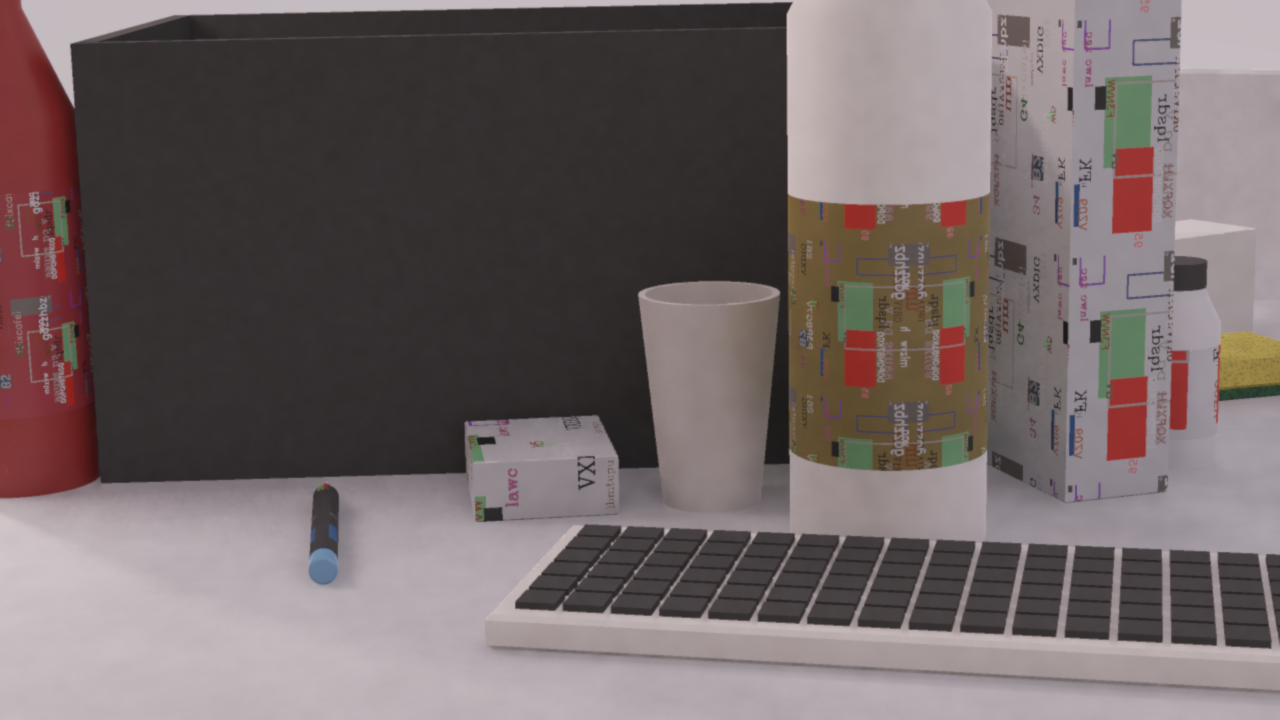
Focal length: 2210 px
The cup at column 710, row 389 is roughly 5.5cm across.
Along its longest axis, the cup at column 710, row 389 measures 11.5cm.
The range from the camera to the cup at column 710, row 389 is 102.1cm.
Seen from the camera, the box at column 541, row 468 lies at a depth of 102.9cm.
